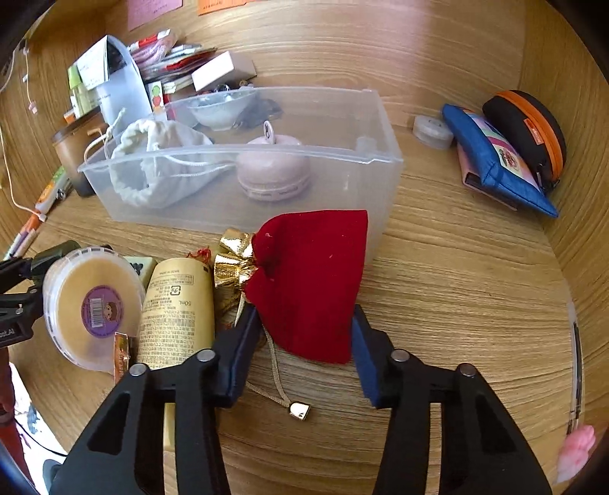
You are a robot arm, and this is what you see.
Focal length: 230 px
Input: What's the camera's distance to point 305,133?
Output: approximately 9.5 inches
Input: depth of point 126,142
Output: approximately 5.6 inches
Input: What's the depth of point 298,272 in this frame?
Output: approximately 4.2 inches
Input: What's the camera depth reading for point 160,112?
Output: approximately 8.4 inches
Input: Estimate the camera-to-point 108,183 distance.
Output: approximately 5.6 inches
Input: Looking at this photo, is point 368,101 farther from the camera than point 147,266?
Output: yes
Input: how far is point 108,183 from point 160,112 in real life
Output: approximately 5.4 inches
